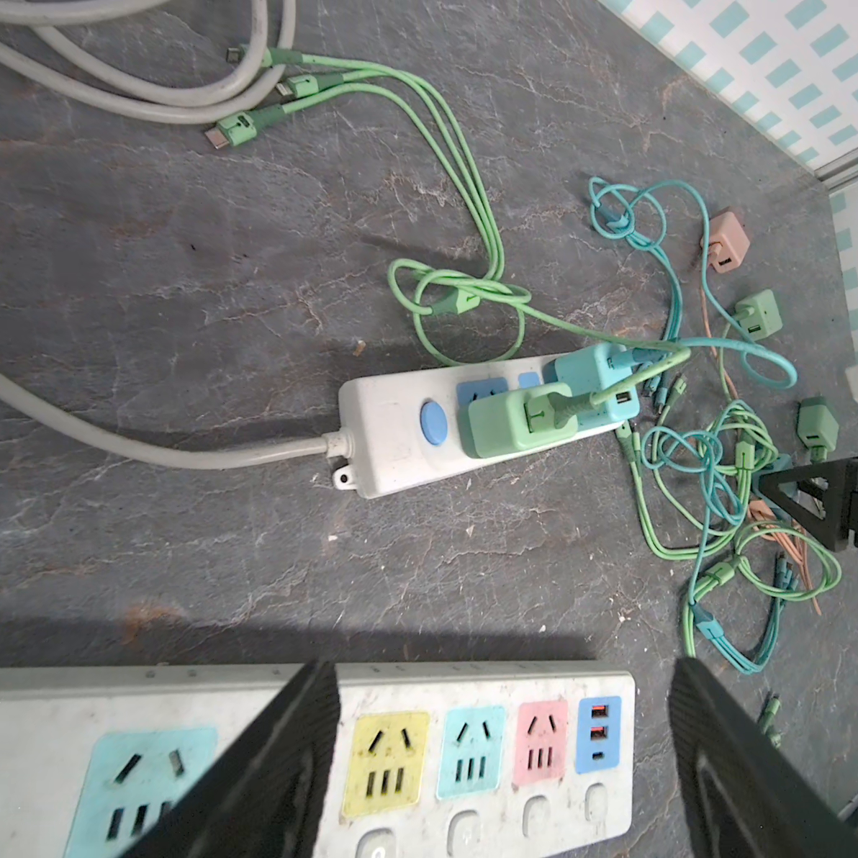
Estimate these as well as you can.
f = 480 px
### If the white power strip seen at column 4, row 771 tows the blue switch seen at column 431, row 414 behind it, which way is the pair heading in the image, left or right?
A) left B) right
A

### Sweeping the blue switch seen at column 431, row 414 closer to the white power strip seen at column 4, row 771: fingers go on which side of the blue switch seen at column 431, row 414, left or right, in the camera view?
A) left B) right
B

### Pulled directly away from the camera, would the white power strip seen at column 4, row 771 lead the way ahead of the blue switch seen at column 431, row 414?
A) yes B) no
B

